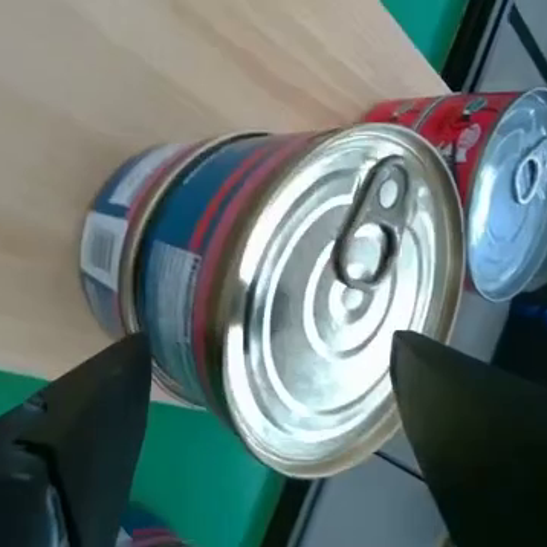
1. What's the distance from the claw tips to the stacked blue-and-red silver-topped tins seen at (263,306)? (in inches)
0.5
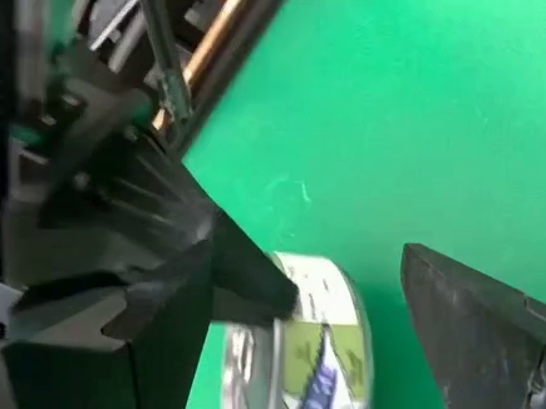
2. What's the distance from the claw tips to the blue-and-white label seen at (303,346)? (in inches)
1.0
